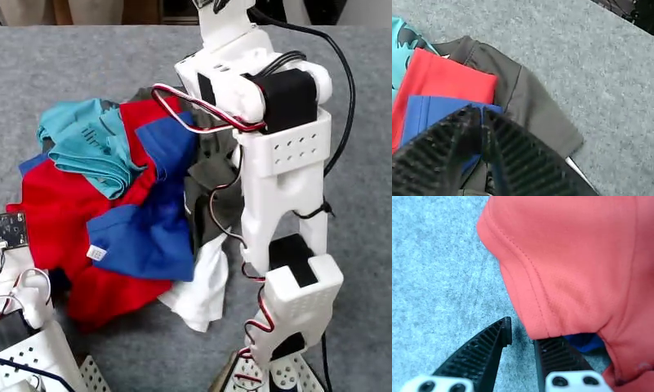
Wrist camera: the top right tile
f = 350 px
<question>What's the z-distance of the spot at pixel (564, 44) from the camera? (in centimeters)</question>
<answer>Somewhere near 40.6 centimeters.</answer>
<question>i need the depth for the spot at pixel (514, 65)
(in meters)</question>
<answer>Approximately 0.384 meters.</answer>
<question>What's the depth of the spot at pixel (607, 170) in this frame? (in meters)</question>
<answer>Looks like 0.375 meters.</answer>
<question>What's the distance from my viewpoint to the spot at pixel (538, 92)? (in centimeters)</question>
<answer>About 38.2 centimeters from the camera.</answer>
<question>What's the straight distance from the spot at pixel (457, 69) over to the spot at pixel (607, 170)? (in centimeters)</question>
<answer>About 18.5 centimeters, straight-line.</answer>
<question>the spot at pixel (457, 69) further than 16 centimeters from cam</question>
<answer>Yes.</answer>
